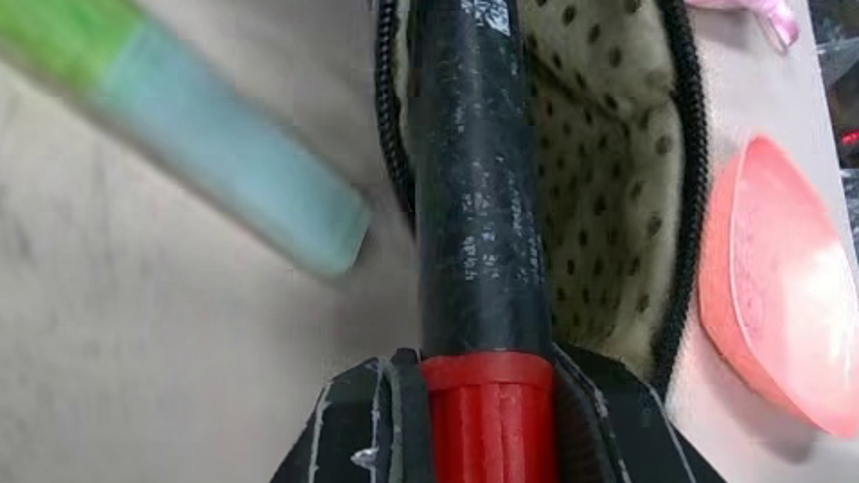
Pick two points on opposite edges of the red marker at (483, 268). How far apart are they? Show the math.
Actual size ≈ 1.7 cm
Opposite edges: (421, 272), (543, 265)
Size in the image = sqrt((543 - 421)^2 + (272 - 265)^2) = 122 px
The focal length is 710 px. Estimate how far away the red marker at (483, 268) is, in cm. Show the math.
Depth = focal length * actual size / size in the image = 710 * 1.7 / 122 = 9.9 cm
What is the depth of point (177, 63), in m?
0.175
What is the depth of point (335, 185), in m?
0.202
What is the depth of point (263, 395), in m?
0.178
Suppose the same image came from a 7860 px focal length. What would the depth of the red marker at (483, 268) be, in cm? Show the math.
Depth = focal length * actual size / size in the image = 7860 * 1.7 / 122 = 109.5 cm
